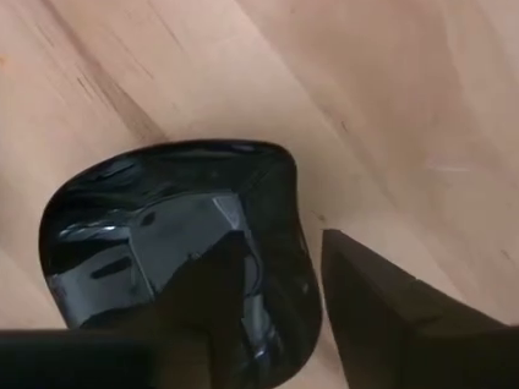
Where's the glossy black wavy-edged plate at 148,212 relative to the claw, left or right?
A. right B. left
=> B. left
